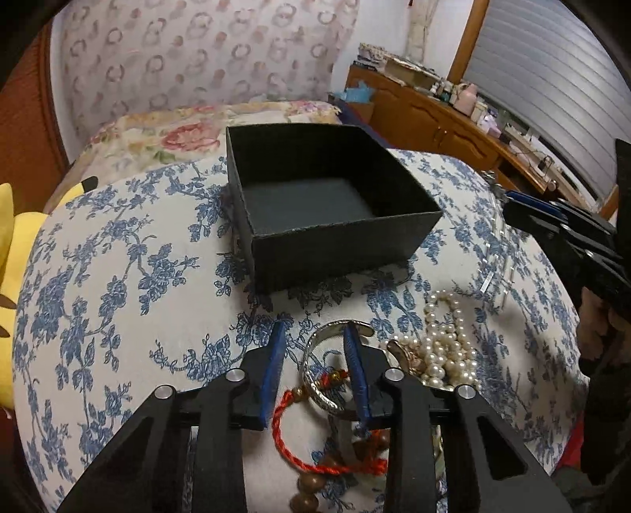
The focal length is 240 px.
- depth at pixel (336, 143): 0.210 m.
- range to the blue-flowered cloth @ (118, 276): 0.135 m.
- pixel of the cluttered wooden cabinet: (433, 118)
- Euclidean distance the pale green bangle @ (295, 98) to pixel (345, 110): Can't see any pale green bangle.
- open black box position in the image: (335, 241)
